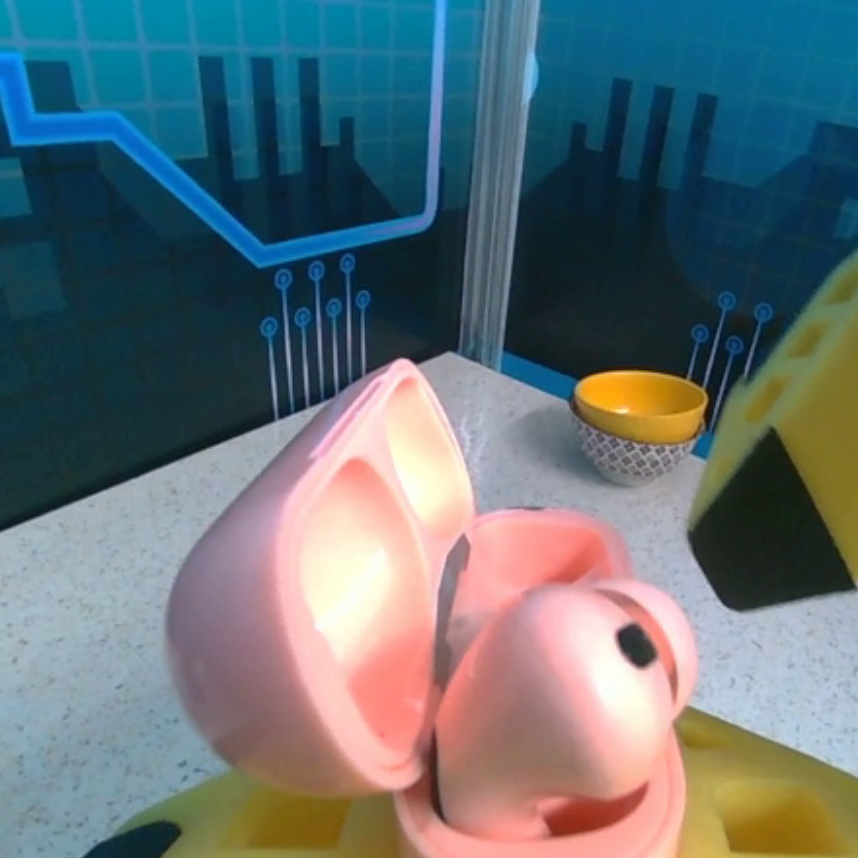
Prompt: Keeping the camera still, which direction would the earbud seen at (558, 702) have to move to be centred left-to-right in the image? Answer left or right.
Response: Left

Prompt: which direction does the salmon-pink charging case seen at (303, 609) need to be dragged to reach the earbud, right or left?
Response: Right

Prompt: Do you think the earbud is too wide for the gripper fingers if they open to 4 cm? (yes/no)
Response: No

